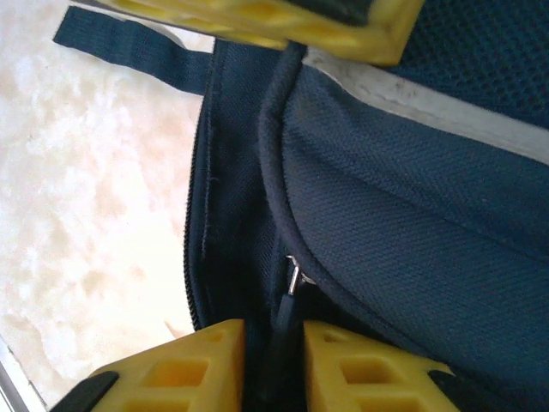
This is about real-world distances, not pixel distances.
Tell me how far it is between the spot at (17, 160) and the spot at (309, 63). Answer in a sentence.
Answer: The real-world distance between the spot at (17, 160) and the spot at (309, 63) is approximately 212 mm.
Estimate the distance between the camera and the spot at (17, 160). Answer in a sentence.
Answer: The spot at (17, 160) appears at a camera distance of 206 mm.
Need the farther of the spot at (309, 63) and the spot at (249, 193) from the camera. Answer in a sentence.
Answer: Between the spot at (249, 193) and the spot at (309, 63), the one that lies farther from the camera is the spot at (249, 193).
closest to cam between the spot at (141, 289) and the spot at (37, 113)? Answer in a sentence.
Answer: The nearer to the camera, of the spot at (141, 289) and the spot at (37, 113), is the spot at (141, 289).
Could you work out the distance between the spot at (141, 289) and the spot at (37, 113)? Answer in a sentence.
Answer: The segment joining the spot at (141, 289) and the spot at (37, 113) has a length of 132 mm.
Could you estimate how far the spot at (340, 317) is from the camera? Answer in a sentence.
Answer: Along the camera's viewing axis, the spot at (340, 317) is 83 mm out.
